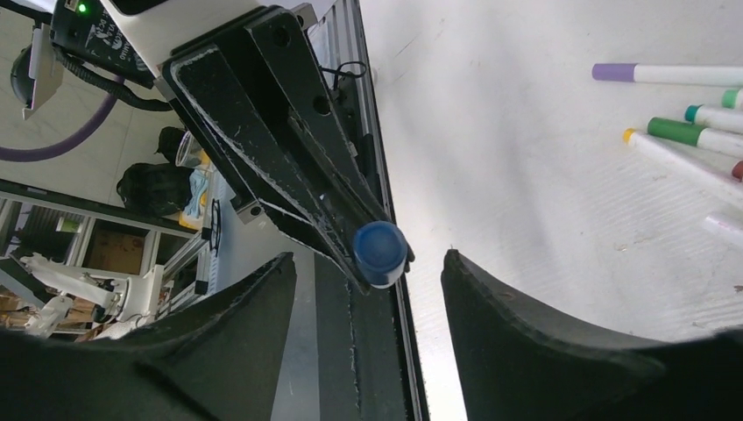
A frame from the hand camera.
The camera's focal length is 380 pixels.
[request] Assuming they are the same real size, which would fill more of this camera's frame, the blue-capped marker located at column 380, row 245 or the purple marker located at column 620, row 72?
[reply] the blue-capped marker
[request] Going left to right through the image, is the purple marker located at column 620, row 72 the first of the purple marker located at column 620, row 72 and the blue-capped marker located at column 380, row 245 you would count?
[reply] no
